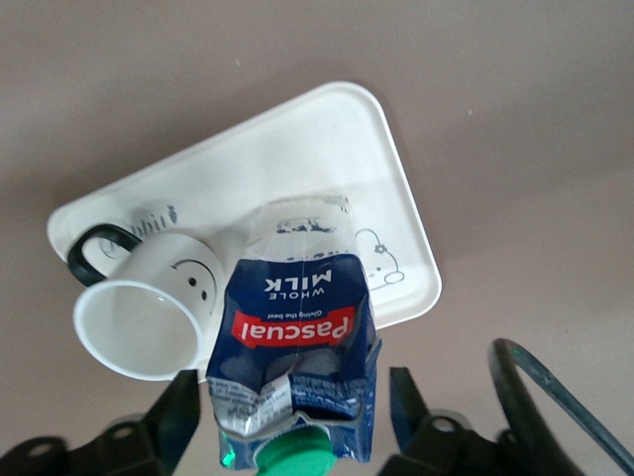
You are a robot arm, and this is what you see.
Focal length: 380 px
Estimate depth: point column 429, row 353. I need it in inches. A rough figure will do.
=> 16 inches
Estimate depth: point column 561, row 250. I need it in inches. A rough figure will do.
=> 13 inches
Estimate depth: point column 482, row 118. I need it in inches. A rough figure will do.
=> 11 inches
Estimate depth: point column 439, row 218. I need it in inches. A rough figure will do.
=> 13 inches
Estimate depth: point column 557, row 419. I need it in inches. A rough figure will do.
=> 17 inches
